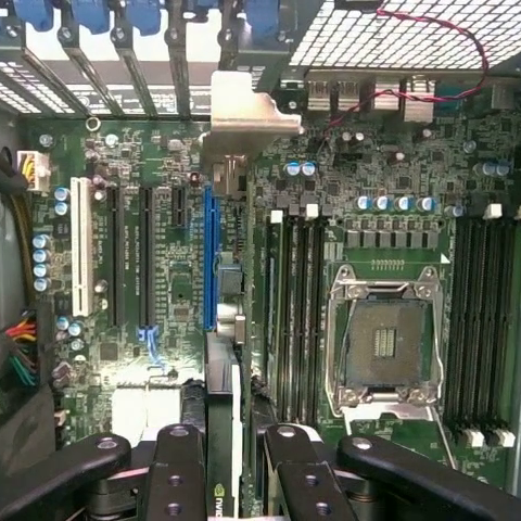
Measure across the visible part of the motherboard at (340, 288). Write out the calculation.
True span ≈ 31.5 cm
Edge pixels: (36, 288), (518, 288)
Apparent span = 518 - 36 = 482 px
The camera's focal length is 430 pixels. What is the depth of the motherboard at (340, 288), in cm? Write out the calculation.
Distance from the camera = focal length · true span / apparent span = 430 · 31.5 / 482 = 28.1 cm
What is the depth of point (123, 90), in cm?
21.8
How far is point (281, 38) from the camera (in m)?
0.161
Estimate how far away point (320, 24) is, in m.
0.183
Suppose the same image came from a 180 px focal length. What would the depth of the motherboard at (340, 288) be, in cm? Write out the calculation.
Distance from the camera = focal length · true span / apparent span = 180 · 31.5 / 482 = 11.8 cm
